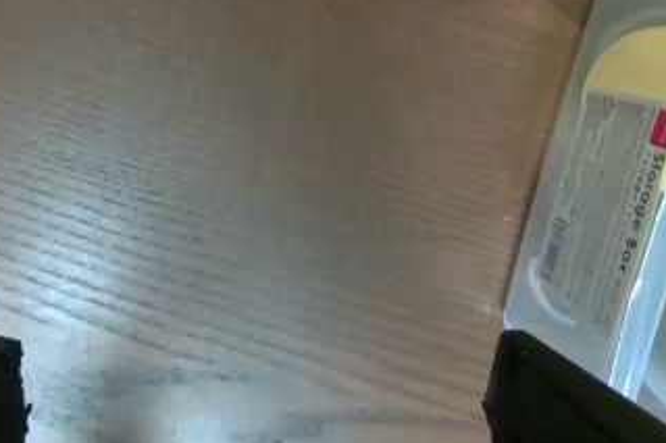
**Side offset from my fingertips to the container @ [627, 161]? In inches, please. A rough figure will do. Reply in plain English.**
Compared with the fingertips, the container sits off to the side by 5 inches to the right.

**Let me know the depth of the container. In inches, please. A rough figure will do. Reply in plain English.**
The distance between the lens and the container is 9 inches.

